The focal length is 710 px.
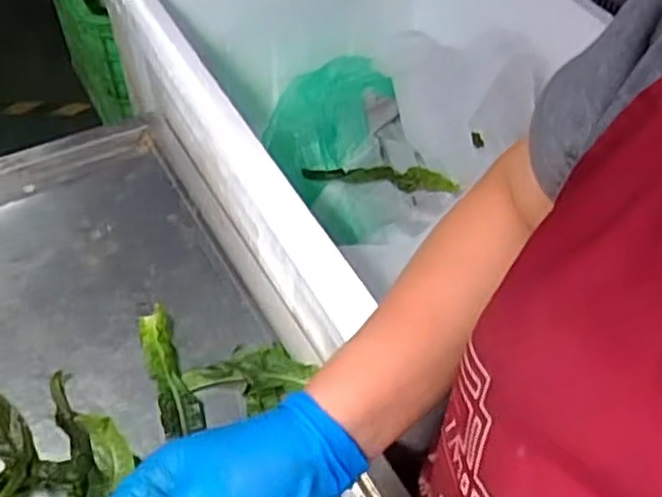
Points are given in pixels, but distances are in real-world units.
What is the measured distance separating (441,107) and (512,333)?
509mm

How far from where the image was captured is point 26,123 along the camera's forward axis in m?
2.046

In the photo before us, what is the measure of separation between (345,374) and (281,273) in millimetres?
197

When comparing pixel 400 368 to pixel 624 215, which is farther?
pixel 400 368

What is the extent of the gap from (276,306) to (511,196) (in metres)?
0.235

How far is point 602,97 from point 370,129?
0.545 m

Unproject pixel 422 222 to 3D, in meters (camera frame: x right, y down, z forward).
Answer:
(0.092, -0.026, 0.711)

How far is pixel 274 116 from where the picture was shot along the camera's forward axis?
951mm

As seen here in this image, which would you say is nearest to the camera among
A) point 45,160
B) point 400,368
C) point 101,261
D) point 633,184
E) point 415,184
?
point 633,184

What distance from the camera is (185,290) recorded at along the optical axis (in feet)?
1.966

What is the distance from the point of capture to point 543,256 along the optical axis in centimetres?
29.1

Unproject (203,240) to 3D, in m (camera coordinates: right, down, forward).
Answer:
(-0.112, -0.007, 0.632)

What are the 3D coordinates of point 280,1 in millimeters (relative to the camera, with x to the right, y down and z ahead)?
(-63, -308, 890)

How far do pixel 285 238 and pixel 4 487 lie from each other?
25.0 centimetres

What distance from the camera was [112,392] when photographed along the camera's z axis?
1.761 ft

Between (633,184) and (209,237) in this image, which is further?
(209,237)

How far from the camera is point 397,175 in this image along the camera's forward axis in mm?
782

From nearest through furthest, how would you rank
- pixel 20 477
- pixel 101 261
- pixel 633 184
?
pixel 633 184
pixel 20 477
pixel 101 261

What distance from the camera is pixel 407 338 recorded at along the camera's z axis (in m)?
0.373

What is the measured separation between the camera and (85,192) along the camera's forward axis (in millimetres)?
667

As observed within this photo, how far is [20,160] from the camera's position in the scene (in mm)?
663

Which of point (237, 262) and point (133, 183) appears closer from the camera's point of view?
point (237, 262)

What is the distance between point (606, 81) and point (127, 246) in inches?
17.89
